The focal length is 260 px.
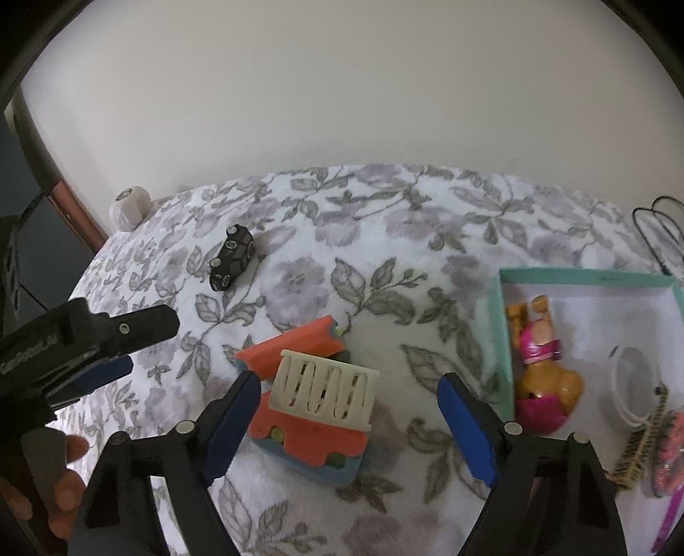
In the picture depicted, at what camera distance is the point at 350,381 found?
0.405 feet

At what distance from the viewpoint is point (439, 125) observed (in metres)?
0.263

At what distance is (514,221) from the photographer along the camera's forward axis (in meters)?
0.199

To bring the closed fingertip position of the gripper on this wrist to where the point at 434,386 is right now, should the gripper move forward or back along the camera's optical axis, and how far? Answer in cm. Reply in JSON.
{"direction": "forward", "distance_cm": 2.2}

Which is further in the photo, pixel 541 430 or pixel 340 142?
pixel 340 142

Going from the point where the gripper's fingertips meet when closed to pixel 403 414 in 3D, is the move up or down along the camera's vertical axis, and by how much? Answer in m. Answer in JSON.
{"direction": "down", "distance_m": 0.032}

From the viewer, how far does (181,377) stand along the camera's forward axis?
0.195 metres

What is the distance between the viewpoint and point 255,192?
1.139ft

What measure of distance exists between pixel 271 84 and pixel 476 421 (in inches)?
17.12

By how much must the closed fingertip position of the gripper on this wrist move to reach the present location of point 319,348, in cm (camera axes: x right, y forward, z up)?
(-1.7, 1.5, 1.0)

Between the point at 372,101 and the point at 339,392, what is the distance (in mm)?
335

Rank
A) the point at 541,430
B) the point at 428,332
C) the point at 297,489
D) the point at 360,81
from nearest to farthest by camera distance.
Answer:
the point at 541,430, the point at 297,489, the point at 428,332, the point at 360,81

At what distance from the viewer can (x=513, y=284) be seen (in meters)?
0.155

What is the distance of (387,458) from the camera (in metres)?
0.133

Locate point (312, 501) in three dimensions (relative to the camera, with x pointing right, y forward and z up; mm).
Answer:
(-21, 125, -121)

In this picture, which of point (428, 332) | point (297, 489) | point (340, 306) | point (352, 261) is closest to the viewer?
point (297, 489)

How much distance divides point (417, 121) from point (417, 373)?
0.984 ft

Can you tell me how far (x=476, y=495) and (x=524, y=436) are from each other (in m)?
0.081

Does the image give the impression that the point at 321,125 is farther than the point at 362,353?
Yes

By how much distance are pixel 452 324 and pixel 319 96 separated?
1.094ft

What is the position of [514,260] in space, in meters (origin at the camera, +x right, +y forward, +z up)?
(0.135, 0.180, 0.033)

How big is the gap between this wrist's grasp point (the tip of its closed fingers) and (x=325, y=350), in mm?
23

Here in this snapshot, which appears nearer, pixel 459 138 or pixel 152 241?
pixel 459 138

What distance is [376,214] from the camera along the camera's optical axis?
0.251m

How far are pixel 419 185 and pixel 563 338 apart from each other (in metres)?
0.214

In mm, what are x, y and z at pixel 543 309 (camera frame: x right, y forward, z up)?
(117, 125, -4)

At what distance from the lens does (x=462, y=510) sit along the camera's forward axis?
0.103 meters
